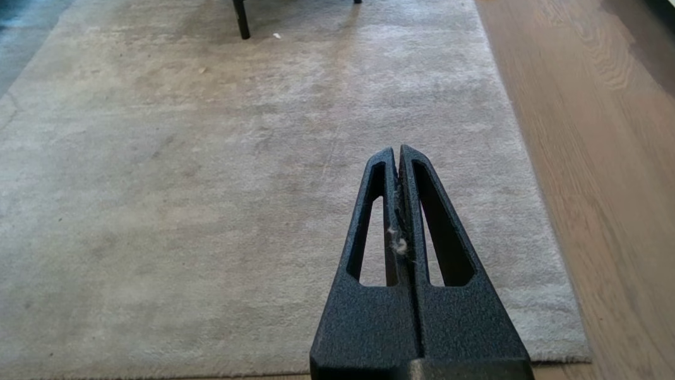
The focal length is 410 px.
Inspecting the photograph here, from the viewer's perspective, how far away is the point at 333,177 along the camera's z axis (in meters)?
0.928

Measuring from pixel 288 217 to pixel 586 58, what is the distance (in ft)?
3.073

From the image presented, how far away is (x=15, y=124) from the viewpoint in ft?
3.779

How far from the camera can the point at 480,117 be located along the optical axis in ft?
3.249

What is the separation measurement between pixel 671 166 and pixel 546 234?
14.17 inches

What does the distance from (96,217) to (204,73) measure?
1.670ft

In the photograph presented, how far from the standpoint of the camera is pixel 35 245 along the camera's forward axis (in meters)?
0.910

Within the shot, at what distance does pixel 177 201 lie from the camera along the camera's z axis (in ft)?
3.075

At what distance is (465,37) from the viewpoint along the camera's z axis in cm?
119.7

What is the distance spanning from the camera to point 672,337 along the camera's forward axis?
652 mm

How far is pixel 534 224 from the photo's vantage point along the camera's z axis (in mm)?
801

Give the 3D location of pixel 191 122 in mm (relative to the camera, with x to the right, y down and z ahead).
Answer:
(-380, -174, 1087)

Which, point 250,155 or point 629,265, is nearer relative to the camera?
point 629,265

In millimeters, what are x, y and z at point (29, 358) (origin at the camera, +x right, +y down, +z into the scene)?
(-552, 303, 769)

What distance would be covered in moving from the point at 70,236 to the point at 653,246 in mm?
1195

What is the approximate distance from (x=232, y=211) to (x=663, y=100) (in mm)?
1087

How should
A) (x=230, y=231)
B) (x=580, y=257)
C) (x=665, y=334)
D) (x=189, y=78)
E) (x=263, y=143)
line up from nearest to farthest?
(x=665, y=334) < (x=580, y=257) < (x=230, y=231) < (x=263, y=143) < (x=189, y=78)

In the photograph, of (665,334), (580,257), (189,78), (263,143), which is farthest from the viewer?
(189,78)

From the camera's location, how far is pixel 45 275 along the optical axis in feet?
2.829

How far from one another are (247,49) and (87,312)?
828 mm

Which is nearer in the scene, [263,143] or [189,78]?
[263,143]

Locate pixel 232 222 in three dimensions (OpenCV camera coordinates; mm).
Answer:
(-221, 70, 887)
